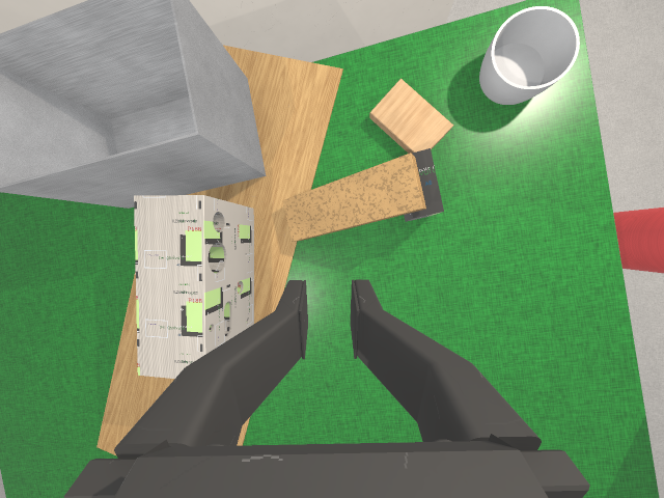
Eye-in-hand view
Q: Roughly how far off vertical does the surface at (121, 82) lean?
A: 0°
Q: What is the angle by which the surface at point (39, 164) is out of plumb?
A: 0°
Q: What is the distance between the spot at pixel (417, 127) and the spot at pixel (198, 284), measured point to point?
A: 29.1 cm
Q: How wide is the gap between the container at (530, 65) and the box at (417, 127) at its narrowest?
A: 5.1 cm
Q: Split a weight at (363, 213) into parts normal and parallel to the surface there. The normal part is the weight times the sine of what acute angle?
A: 68°
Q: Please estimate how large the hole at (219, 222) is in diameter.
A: 2.1 cm
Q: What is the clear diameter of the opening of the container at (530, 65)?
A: 7.4 cm
